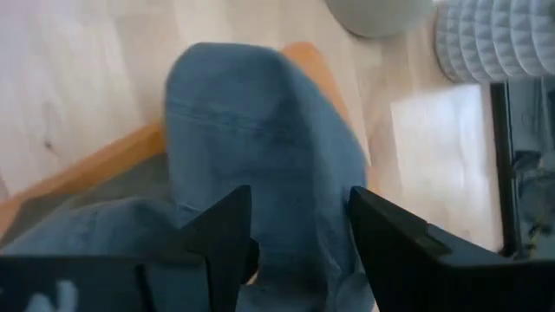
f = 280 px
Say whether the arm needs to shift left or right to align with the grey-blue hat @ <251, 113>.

left

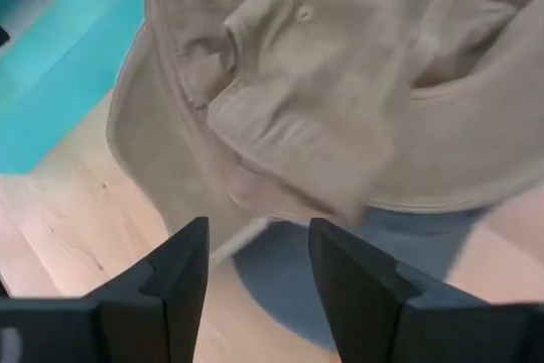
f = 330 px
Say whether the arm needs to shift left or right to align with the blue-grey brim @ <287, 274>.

right

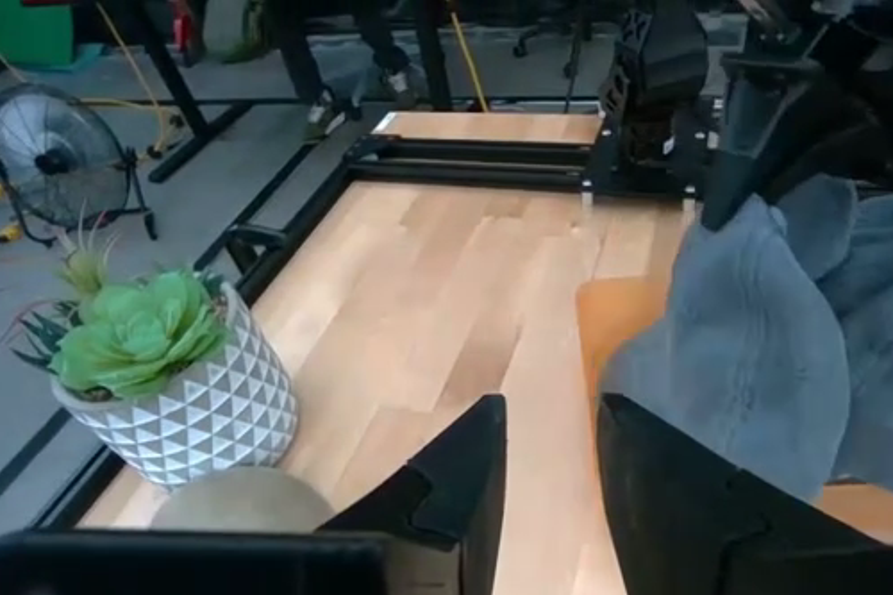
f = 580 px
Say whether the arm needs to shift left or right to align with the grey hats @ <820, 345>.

right

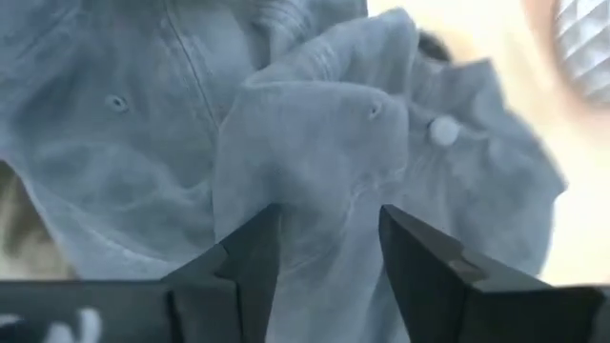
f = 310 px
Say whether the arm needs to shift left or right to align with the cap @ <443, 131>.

right

